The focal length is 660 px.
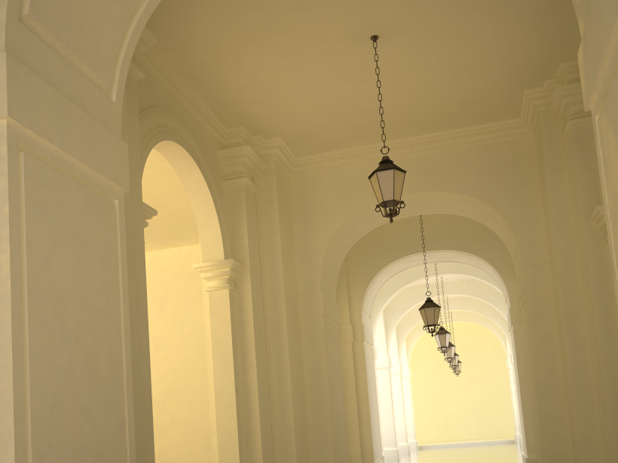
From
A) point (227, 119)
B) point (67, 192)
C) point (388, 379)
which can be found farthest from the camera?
point (388, 379)

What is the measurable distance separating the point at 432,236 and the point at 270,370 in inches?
282

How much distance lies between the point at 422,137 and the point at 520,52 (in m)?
2.71

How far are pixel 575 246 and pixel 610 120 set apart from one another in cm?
666

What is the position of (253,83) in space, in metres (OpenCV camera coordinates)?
(-0.82, -2.13, 10.24)

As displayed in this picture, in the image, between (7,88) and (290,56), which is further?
(290,56)

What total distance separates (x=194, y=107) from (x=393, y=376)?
20.6 metres

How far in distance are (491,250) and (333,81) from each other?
299 inches

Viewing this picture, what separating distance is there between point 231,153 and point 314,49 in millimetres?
2550

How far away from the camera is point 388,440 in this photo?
79.4 feet

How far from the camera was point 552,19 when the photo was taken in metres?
9.32

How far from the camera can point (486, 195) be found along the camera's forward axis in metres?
12.0

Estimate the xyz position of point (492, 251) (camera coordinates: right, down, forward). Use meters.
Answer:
(4.45, 0.50, 16.19)

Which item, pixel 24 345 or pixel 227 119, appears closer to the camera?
pixel 24 345

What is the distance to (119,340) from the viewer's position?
5.06 m

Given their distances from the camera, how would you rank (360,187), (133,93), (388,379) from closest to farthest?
1. (133,93)
2. (360,187)
3. (388,379)

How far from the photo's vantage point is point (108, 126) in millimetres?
5527

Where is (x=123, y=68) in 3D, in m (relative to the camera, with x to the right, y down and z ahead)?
(-1.54, -1.32, 5.79)

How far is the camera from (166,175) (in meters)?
13.5

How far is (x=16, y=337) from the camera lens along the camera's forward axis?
12.9 ft

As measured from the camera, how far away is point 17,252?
410 centimetres

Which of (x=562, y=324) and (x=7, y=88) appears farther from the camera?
(x=562, y=324)

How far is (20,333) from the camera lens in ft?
13.0
